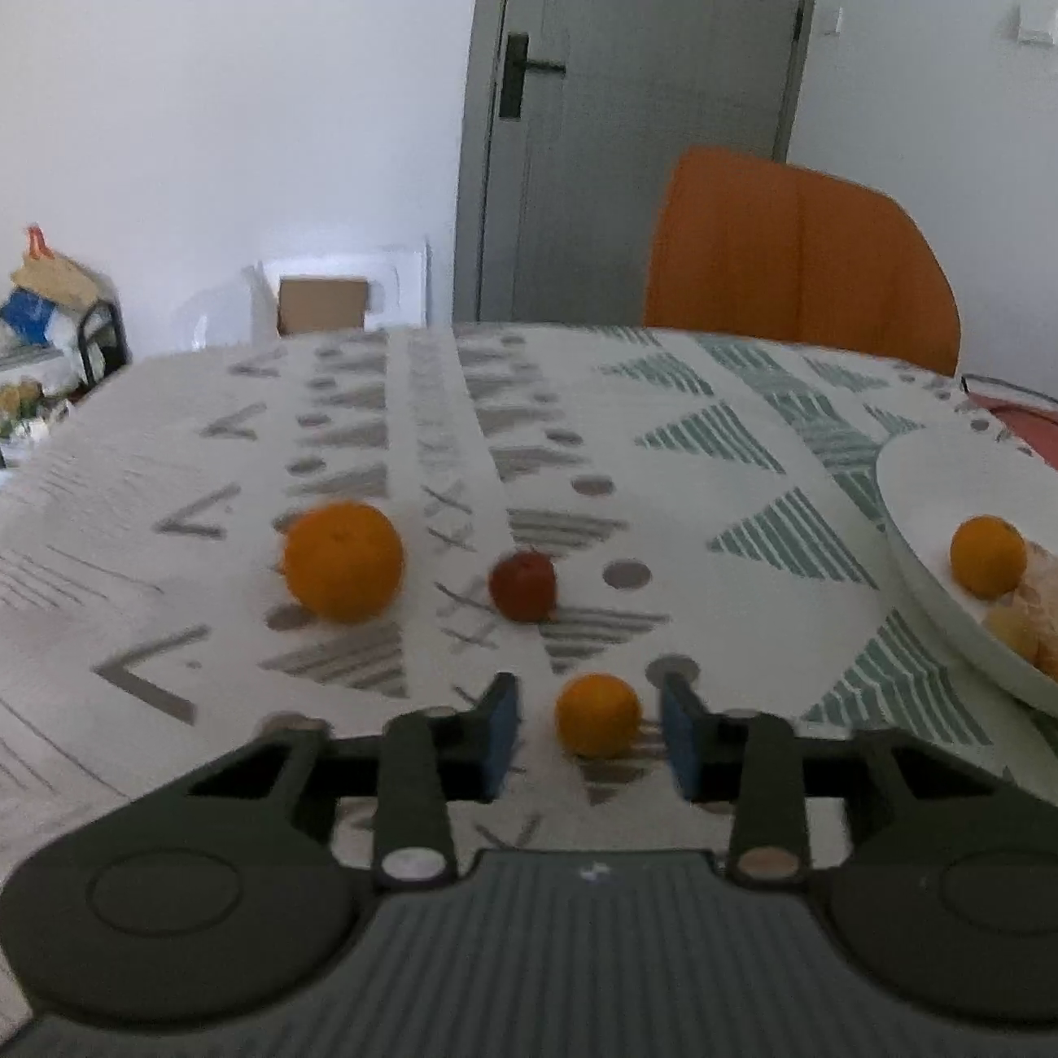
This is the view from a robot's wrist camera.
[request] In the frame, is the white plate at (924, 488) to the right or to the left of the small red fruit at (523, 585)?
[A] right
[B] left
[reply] [A]
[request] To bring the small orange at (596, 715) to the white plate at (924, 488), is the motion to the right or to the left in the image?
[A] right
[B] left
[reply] [A]
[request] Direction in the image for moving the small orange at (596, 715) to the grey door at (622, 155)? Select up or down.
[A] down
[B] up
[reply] [B]
